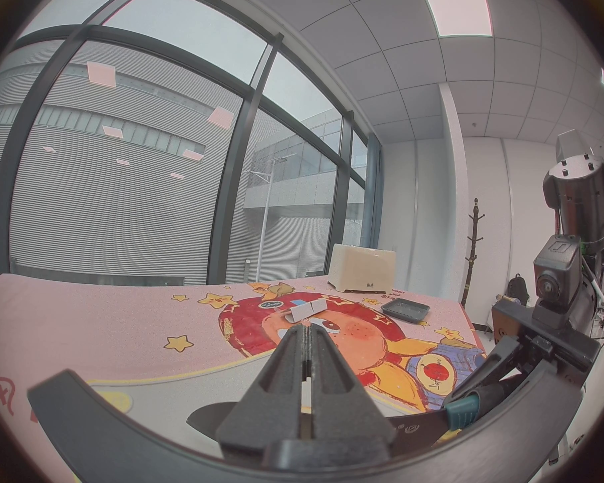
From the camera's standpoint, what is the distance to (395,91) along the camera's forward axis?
1586mm

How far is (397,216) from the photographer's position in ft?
8.598

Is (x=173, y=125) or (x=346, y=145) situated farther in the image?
(x=346, y=145)

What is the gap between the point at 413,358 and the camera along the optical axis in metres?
0.204

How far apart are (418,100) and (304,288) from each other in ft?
8.882

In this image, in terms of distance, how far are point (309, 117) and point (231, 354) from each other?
215.4 cm

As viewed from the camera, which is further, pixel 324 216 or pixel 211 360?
pixel 324 216

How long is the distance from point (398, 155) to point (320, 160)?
1759mm

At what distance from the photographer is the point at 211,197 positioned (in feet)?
3.534

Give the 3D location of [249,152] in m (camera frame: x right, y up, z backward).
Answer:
(-0.397, 0.678, -1.203)

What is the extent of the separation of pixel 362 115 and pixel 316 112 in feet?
2.922

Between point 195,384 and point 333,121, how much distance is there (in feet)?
8.718

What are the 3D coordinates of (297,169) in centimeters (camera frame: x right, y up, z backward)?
(-4.1, 70.6, -161.9)

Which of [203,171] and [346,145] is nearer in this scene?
[203,171]

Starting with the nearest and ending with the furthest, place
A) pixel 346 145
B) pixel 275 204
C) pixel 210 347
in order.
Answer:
pixel 210 347 → pixel 275 204 → pixel 346 145

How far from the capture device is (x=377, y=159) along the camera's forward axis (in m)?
2.644

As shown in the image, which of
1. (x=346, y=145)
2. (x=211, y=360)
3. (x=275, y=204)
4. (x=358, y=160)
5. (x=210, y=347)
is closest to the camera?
(x=211, y=360)

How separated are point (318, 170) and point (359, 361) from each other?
193.3 centimetres

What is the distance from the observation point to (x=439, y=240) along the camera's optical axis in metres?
2.157

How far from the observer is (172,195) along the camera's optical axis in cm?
88.9

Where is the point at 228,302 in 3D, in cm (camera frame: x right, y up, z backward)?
(-15.4, -13.0, -34.0)

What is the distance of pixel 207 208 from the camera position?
1.070m

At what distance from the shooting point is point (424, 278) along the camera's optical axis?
7.421 ft
